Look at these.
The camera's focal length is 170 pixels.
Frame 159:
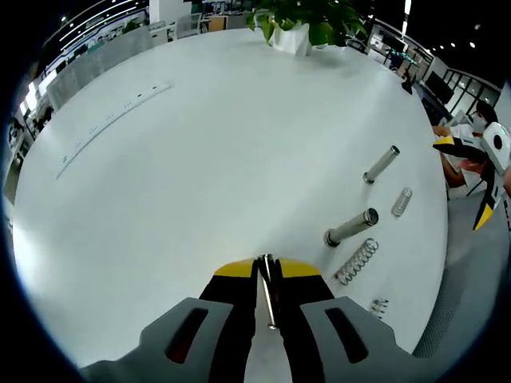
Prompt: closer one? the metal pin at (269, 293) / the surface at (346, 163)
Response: The metal pin at (269, 293)

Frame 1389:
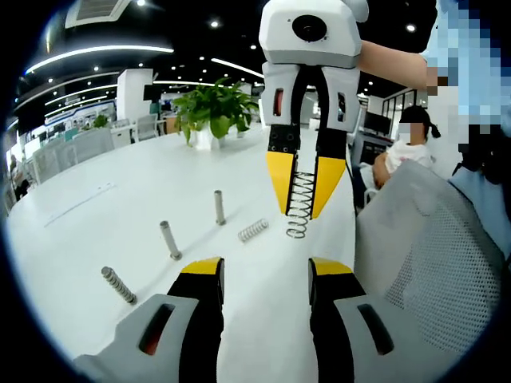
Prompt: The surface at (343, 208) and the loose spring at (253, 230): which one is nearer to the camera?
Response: The loose spring at (253, 230)

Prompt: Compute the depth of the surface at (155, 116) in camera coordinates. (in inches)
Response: 95.3 inches

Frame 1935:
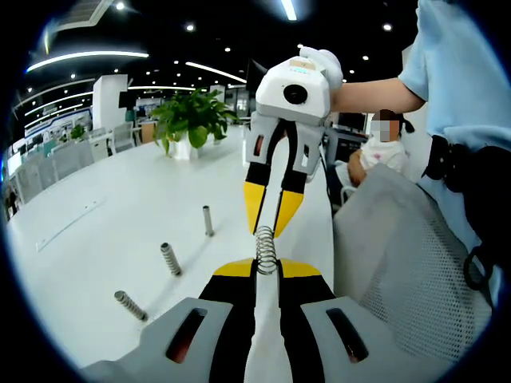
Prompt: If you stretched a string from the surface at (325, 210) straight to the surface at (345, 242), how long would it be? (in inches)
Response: 4.7 inches

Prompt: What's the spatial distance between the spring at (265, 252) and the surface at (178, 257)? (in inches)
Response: 6.8 inches

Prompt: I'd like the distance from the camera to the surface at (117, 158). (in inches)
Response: 26.7 inches

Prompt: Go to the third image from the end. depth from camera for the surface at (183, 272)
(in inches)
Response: 4.3 inches

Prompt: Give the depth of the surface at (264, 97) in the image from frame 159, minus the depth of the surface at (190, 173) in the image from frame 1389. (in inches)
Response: -8.0 inches

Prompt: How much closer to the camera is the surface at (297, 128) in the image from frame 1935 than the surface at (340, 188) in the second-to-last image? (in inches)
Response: 9.4 inches

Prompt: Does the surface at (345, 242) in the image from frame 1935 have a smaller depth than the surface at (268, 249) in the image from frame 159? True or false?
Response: False

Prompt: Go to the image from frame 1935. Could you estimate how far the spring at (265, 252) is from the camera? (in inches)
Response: 5.0 inches

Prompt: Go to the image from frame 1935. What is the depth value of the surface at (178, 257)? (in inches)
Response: 8.8 inches

